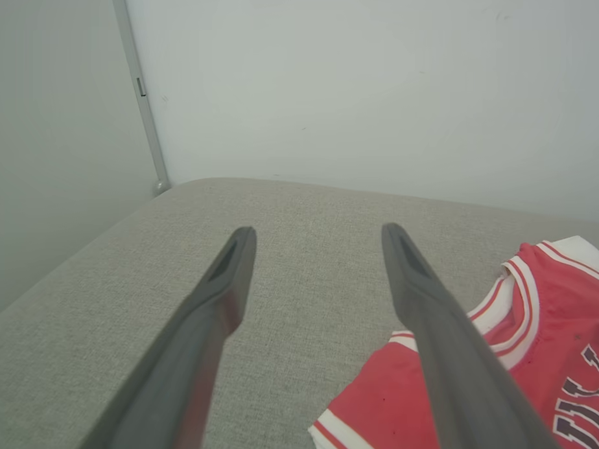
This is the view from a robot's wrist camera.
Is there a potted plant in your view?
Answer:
No, there is no potted plant in view.
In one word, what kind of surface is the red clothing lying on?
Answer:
Table
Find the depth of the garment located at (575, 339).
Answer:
approximately 8.4 inches
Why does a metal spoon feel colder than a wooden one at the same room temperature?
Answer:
Metal conducts heat away from your hand faster than wood does.
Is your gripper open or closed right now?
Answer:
It is open.
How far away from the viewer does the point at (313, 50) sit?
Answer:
approximately 21.6 inches
